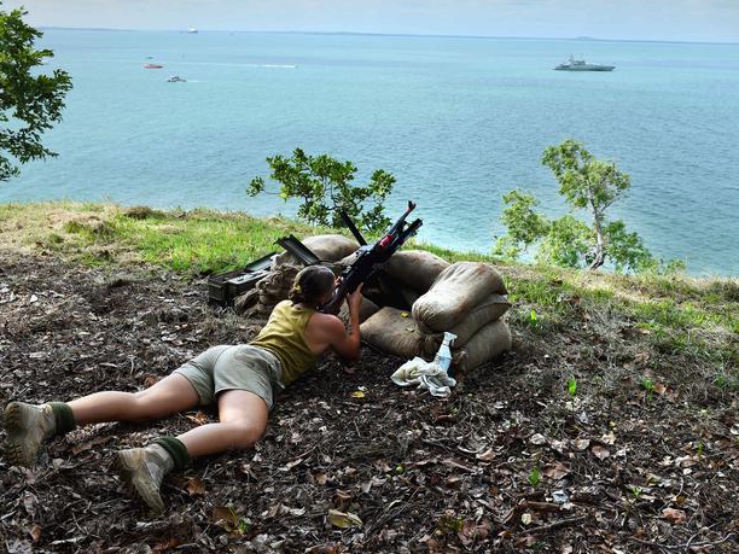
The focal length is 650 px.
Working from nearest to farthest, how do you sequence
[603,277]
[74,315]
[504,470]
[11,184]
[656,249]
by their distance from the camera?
[504,470], [74,315], [603,277], [656,249], [11,184]

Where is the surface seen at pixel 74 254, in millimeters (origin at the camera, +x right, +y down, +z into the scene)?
(-4247, -331, 9302)

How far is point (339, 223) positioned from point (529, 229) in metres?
14.7

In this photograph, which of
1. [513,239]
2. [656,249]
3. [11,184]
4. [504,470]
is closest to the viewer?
[504,470]

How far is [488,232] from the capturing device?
117ft

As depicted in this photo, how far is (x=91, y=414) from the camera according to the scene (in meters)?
4.46

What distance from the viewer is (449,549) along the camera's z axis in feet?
12.2

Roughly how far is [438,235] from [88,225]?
24.3 meters

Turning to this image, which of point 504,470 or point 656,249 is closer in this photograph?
point 504,470

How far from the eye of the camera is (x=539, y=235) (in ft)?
93.7

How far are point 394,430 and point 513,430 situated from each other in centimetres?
93

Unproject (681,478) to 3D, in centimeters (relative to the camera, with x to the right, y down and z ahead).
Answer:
(217, 140, 451)

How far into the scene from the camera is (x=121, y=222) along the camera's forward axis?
11451mm

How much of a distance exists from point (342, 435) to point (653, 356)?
3373mm

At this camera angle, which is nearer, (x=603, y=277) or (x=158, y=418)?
(x=158, y=418)

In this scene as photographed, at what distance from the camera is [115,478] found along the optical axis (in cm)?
414

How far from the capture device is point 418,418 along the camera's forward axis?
5.10 m

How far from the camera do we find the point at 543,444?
4832mm

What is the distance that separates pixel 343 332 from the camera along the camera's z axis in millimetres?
5458

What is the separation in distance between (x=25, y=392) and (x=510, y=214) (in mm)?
25207

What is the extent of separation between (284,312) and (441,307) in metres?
1.38

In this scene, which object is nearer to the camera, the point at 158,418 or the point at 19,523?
the point at 19,523

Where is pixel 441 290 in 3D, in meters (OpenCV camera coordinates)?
(0.67, 0.12, 6.03)
